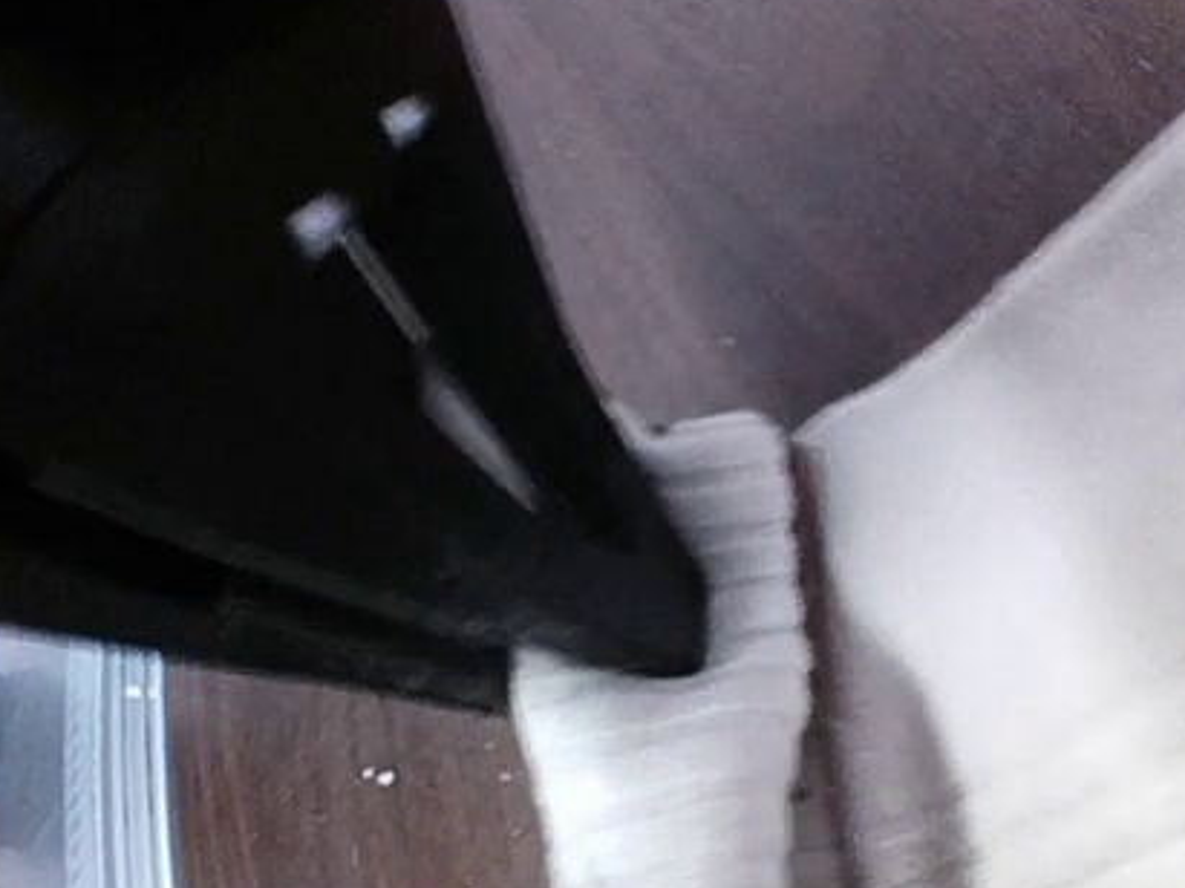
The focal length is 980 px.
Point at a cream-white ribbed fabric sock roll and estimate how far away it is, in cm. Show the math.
Pixel: (664, 779)
Edges: (534, 785), (791, 785)
Size in pixels = 791 - 534 = 257 px
True size ≈ 2.6 cm
Distance = focal length · true size / size in pixels = 980 · 2.6 / 257 = 9.9 cm
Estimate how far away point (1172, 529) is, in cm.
8.2
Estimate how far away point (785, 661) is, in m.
0.100
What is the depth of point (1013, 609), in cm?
9.2
